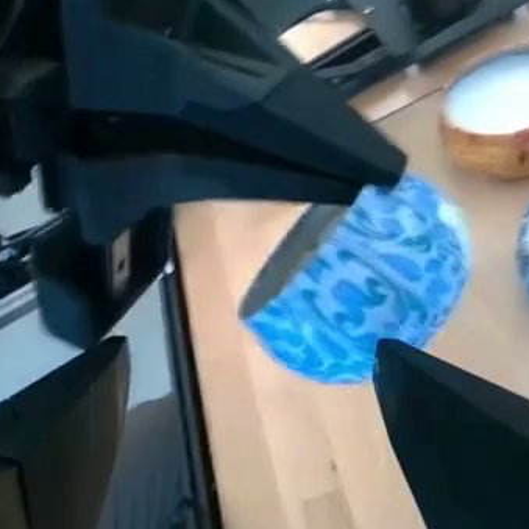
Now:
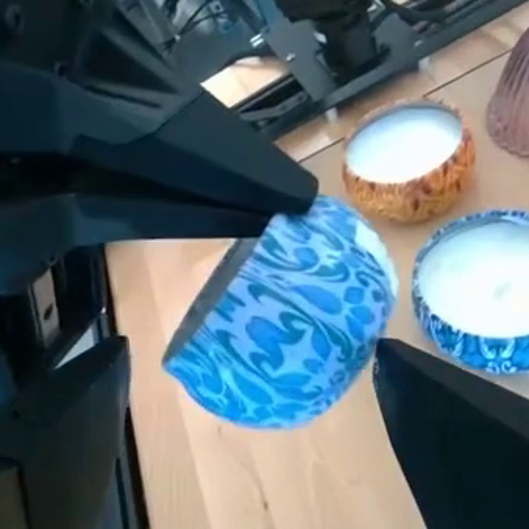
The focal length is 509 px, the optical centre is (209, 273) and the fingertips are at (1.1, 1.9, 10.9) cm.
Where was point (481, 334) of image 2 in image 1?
out of view
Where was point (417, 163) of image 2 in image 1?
[527, 112]
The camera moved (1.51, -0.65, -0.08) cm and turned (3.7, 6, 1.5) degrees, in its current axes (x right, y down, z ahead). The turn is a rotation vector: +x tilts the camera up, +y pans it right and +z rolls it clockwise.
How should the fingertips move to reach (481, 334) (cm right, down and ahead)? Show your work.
Match in image 1: out of view, so can't triangulate
Estimated depth: about 17.6 cm
Right of the camera = (x - centre x) * depth / focal length = (481 - 209) * 17.6 / 509 = 9.4 cm
Down from the camera = (y - centre y) * depth / focal length = (334 - 273) * 17.6 / 509 = 2.1 cm
Offset = (right, down, depth) - fingertips = (9.4, 2.1, 17.6) - (1.1, 1.9, 10.9) = (8.3, 0.2, 6.7) cm
Would closing now pinch that exact spot? no
